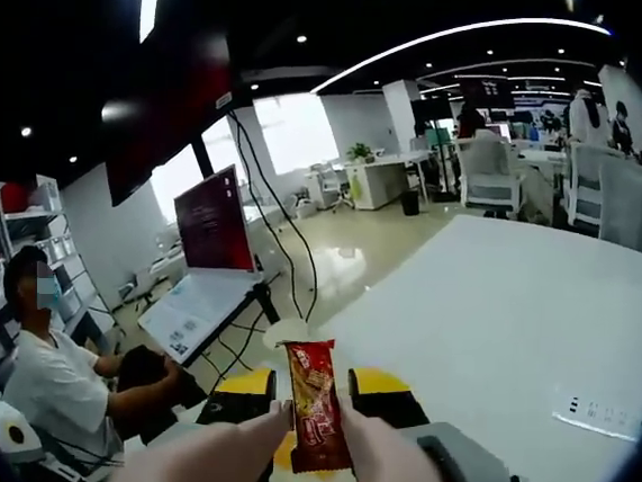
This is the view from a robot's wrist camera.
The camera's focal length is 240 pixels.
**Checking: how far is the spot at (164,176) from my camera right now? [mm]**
It's 3289 mm away.

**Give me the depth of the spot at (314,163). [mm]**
Maybe 5041 mm.

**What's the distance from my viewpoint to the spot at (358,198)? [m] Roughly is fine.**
The camera is 3.86 m from the spot at (358,198).

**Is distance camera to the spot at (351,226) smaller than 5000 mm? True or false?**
true

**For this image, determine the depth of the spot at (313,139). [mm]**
Maybe 4953 mm.

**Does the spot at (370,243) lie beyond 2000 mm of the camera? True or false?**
true

